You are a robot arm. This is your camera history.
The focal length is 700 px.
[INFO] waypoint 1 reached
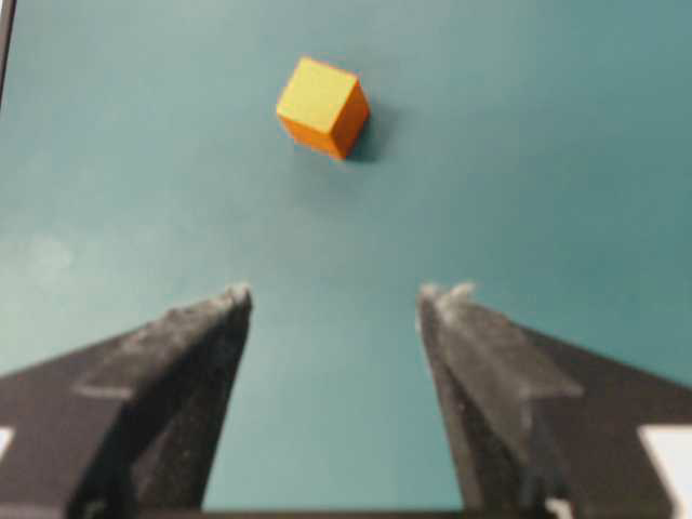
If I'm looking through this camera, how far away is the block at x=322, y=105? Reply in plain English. Roughly 25.3 centimeters.
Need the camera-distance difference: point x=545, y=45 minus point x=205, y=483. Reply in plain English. Close to 14.9 centimeters.
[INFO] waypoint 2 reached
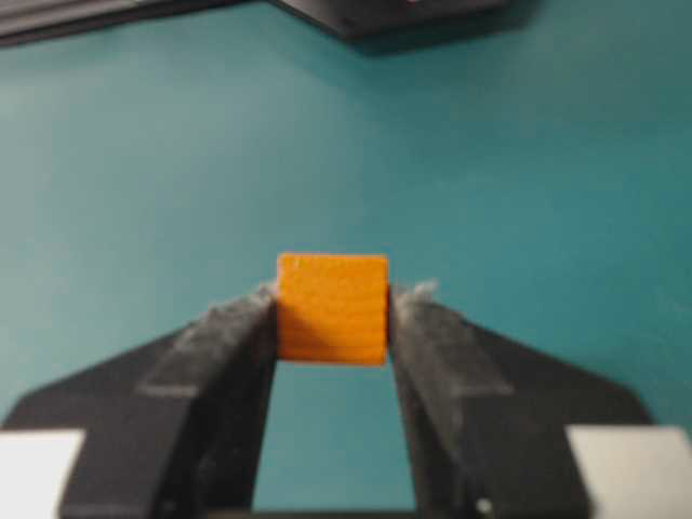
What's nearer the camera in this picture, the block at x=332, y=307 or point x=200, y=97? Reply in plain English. The block at x=332, y=307 is nearer the lens.
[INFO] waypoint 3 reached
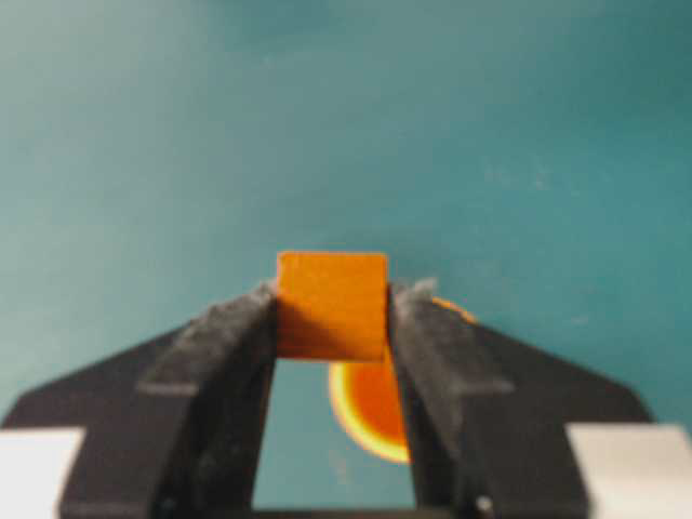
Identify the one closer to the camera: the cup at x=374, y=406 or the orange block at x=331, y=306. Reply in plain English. The orange block is closest.
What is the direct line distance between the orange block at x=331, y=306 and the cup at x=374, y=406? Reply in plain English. Looks like 15.7 centimeters.
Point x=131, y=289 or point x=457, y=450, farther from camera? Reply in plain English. Point x=131, y=289 is the farther one.
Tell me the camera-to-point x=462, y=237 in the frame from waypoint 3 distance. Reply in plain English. It's roughly 33.3 centimeters from the lens.
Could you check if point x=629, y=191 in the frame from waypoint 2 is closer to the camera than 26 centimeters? nope
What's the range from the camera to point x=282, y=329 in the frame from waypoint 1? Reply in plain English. Around 26.6 centimeters.
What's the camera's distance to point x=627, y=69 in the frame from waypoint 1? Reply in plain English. The depth is 26.6 centimeters.
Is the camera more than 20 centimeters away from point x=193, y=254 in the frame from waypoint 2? yep
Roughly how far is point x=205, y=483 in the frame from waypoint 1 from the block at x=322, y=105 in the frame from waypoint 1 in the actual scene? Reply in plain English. Roughly 16.1 centimeters in a straight line.
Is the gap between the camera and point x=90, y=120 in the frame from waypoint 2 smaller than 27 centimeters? nope
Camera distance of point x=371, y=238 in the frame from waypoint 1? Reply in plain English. 26.9 centimeters from the camera.
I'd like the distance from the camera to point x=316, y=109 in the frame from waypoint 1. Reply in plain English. Estimated at 25.3 centimeters.
